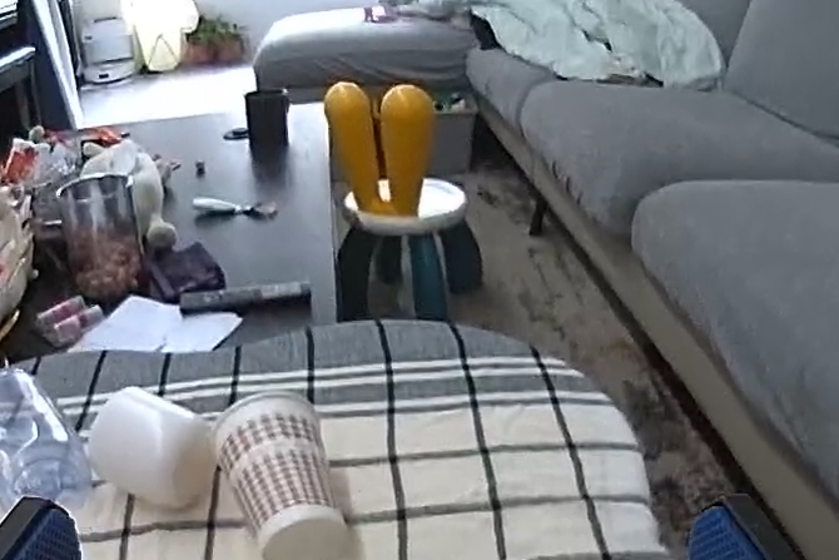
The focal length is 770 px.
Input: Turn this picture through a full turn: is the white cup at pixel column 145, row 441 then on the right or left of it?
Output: left
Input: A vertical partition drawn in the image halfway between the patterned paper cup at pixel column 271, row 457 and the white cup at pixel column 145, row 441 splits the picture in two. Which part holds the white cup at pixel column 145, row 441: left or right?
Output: left
